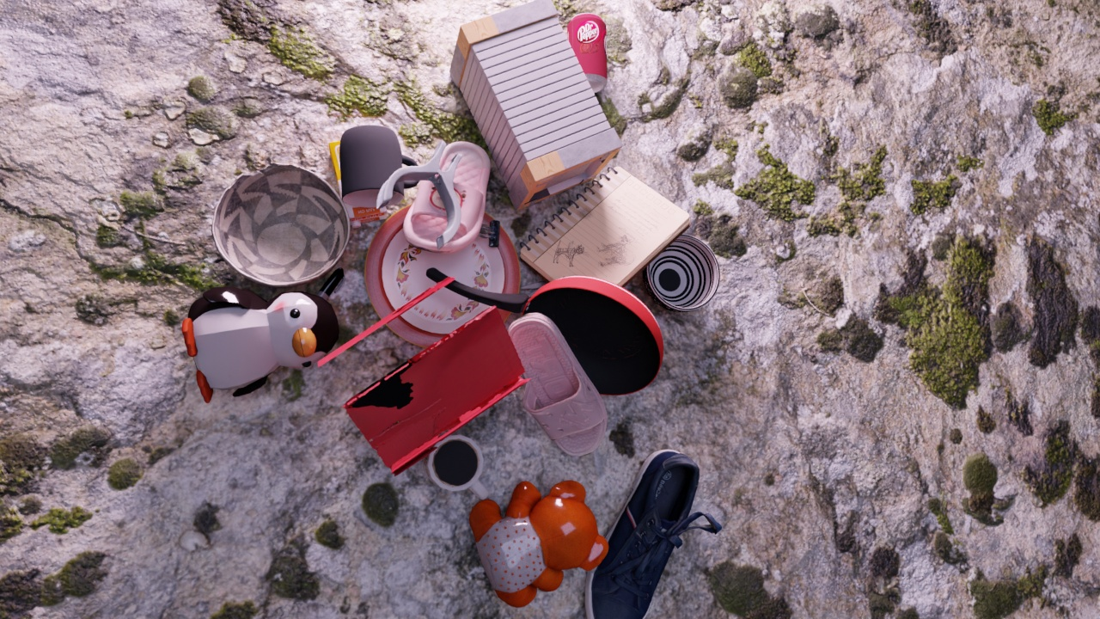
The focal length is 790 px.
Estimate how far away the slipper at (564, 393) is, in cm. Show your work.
Edges: (512, 321), (594, 450)
Real size across the view ≈ 21.5 cm
Apparent size = √((594 - 512)² + (450 - 321)²) = 153 px
Depth = focal length · real size / apparent size = 790 · 21.5 / 153 = 111.0 cm
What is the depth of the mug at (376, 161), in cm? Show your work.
Edges: (373, 125), (373, 207)
Real size across the view ≈ 11.6 cm
Apparent size = 207 - 125 = 82 px
Depth = focal length · real size / apparent size = 790 · 11.6 / 82 = 111.8 cm
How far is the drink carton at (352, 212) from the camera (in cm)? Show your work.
Edges: (329, 143), (375, 221)
Real size across the view ≈ 13.3 cm
Apparent size = √((375 - 329)² + (221 - 143)²) = 91 px
Depth = focal length · real size / apparent size = 790 · 13.3 / 91 = 115.5 cm
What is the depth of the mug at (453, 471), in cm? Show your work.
Edges: (456, 434), (456, 491)
Real size across the view ≈ 7.9 cm
Apparent size = 491 - 434 = 57 px
Depth = focal length · real size / apparent size = 790 · 7.9 / 57 = 109.5 cm
